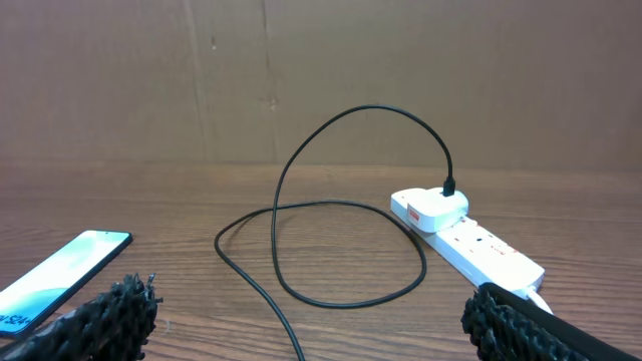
(1) Verify: pixel (388, 71) has smaller depth from the camera than pixel (16, 115). Return a boolean.
Solution: true
(2) With pixel (566, 293) as zero, what's the depth of pixel (532, 143)? (Unit: mm)
Solution: 247 mm
(3) How far from pixel (560, 287) is pixel (485, 104)? (Unit: mm)
Solution: 330 mm
(4) Work out whether pixel (485, 104) or pixel (560, 287) is the more distant one.
Solution: pixel (485, 104)
(5) Give the depth of pixel (247, 271) relative to the camera. (Unit: mm)
Solution: 373 mm
(6) Estimate, in the real 3D scene, the distance from pixel (247, 271) to pixel (566, 293). (Unit: mm)
Solution: 335 mm
(7) Measure how far pixel (388, 71) and pixel (16, 115) are from each other. (Unit: mm)
Solution: 785 mm
